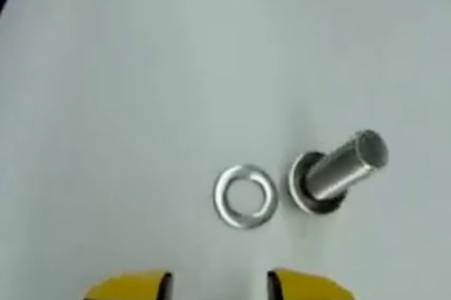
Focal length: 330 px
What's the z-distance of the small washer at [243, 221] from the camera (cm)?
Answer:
roughly 17.2 centimeters
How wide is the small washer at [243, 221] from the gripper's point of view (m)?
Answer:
roughly 0.035 meters
